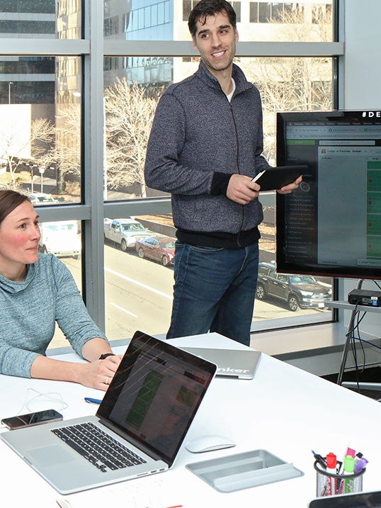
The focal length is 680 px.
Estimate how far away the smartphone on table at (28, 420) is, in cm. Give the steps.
Opposite edges: (5, 424), (60, 413)
Physical size across the view: about 13.6 cm
Size in pixels = sqrt((60 - 5)^2 + (424 - 413)^2) = 56 px
Depth = focal length * physical size / size in pixels = 680 * 13.6 / 56 = 165.1 cm
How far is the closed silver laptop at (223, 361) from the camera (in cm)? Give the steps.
Opposite edges: (178, 347), (260, 351)
Physical size across the view: about 24.4 cm
Size in pixels = sqrt((260 - 178)^2 + (351 - 347)^2) = 82 px
Depth = focal length * physical size / size in pixels = 680 * 24.4 / 82 = 202.3 cm
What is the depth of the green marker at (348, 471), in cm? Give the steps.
Opposite edges: (349, 454), (349, 492)
Physical size across the view: about 6.5 cm
Size in pixels = 492 - 454 = 38 px
Depth = focal length * physical size / size in pixels = 680 * 6.5 / 38 = 116.3 cm
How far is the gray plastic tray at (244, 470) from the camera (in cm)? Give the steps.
Opposite edges: (186, 465), (302, 475)
Physical size across the view: about 23.6 cm
Size in pixels = sqrt((302 - 186)^2 + (475 - 465)^2) = 116 px
Depth = focal length * physical size / size in pixels = 680 * 23.6 / 116 = 138.3 cm
